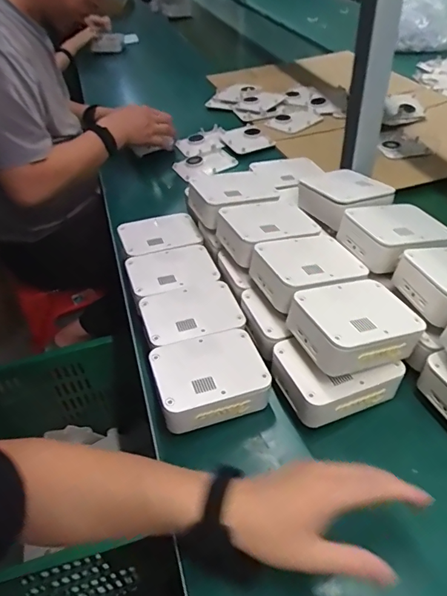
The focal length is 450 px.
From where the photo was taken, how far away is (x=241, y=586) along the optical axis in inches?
16.75

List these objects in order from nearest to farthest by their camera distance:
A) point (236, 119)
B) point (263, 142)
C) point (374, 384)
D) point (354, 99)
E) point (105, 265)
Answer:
point (374, 384) → point (354, 99) → point (263, 142) → point (236, 119) → point (105, 265)

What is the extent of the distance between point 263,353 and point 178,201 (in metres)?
0.574

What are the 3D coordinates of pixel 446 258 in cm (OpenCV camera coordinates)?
(26.8, -4.7, 53.5)

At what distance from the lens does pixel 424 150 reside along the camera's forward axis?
3.045 feet

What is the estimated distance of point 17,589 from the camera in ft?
2.539

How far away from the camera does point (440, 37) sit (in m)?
1.377

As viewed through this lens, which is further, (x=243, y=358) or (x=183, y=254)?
(x=183, y=254)

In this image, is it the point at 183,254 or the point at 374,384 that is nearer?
the point at 374,384

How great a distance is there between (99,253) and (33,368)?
40.8 cm

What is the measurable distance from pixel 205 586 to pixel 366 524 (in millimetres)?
168

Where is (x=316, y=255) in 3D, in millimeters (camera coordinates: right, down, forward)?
(121, -55, 578)

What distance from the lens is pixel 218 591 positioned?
0.426 metres

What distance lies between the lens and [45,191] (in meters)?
0.905

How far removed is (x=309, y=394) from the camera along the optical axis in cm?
47.6

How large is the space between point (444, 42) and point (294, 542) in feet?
5.134

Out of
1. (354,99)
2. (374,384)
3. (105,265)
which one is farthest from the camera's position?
(105,265)

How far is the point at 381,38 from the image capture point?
0.595 meters

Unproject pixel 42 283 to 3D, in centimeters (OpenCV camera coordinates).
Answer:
(-59.4, -4.7, 145.9)

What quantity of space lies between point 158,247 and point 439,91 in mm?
942

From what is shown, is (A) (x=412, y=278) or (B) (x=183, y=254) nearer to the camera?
(A) (x=412, y=278)

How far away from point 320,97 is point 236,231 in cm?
73.3

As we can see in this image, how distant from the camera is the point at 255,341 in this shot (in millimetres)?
571
